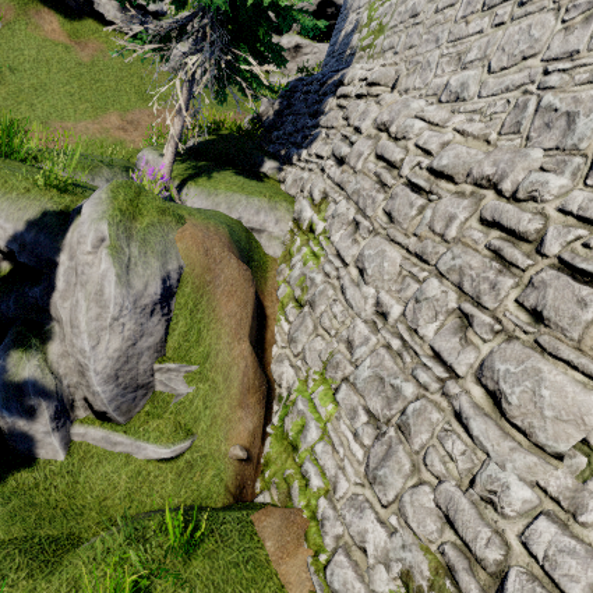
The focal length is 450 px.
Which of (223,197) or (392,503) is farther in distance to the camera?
(223,197)

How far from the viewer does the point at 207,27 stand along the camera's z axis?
28.0 ft

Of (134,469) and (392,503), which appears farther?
(134,469)

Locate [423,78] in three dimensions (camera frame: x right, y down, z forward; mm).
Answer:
(1955, -3430, 7365)

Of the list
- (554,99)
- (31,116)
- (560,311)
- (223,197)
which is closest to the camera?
(560,311)

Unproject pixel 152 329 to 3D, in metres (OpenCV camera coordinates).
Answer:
(-1.90, 0.44, 5.66)

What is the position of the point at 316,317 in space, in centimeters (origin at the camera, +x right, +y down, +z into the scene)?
(26, 31, 670)

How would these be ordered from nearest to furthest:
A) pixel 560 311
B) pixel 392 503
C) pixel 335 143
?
pixel 560 311 → pixel 392 503 → pixel 335 143

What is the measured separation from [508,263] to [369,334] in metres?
1.85

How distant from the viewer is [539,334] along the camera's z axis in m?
3.74

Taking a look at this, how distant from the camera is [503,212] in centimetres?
447

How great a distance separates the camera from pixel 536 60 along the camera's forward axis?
5031 millimetres

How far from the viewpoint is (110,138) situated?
1404cm

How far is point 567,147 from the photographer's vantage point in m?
4.33

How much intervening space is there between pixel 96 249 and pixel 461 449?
4.51 m

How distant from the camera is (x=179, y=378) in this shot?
595 centimetres

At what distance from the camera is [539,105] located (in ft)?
15.8

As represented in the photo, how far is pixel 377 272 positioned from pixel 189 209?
313 cm

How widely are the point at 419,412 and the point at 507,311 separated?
1.21m

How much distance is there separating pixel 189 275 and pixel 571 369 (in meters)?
4.47

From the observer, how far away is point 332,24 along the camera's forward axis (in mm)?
22120

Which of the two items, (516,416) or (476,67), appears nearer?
(516,416)

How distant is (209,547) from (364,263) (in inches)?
153
